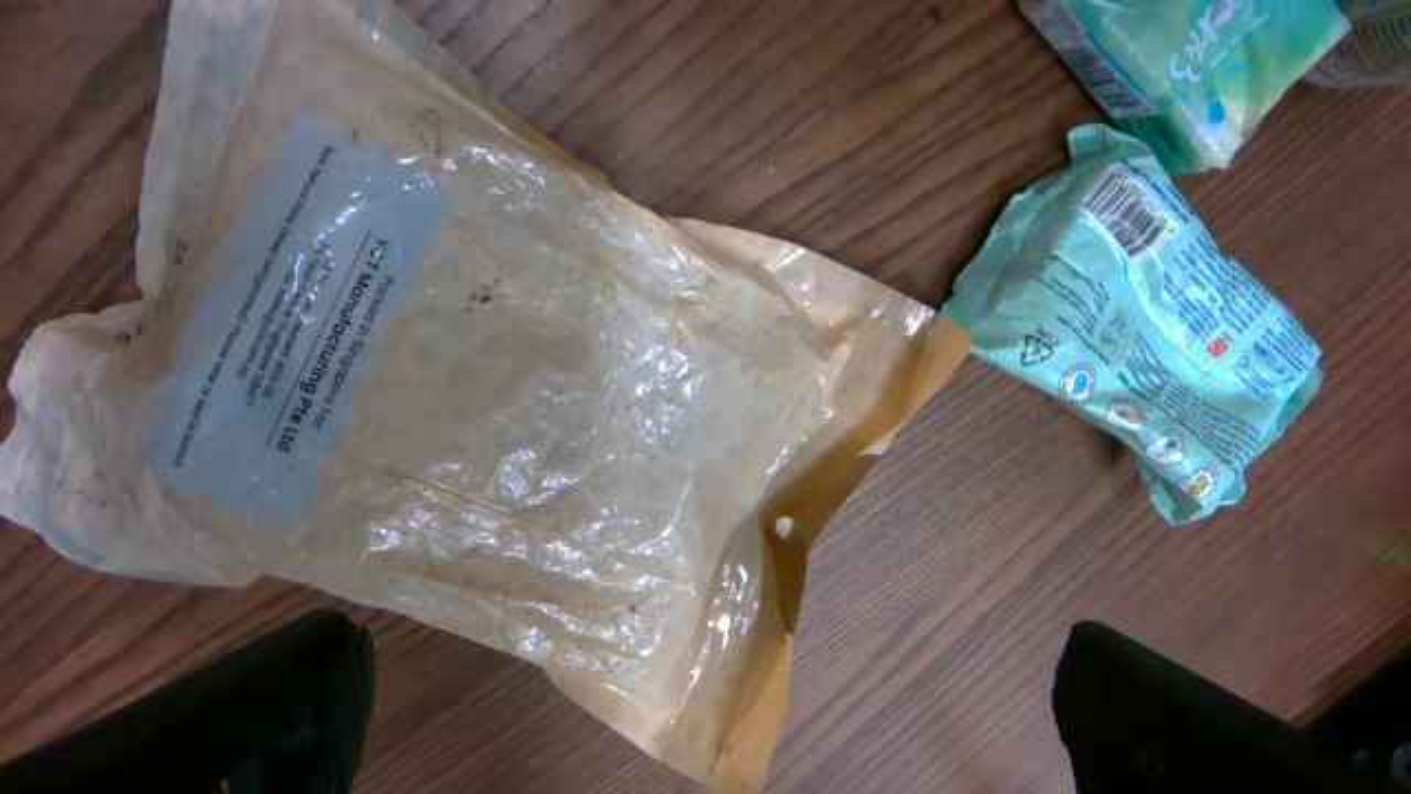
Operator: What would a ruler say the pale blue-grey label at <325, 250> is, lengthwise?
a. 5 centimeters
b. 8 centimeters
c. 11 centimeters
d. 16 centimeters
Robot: b
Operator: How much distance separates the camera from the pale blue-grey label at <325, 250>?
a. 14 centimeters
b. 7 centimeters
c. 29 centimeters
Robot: a
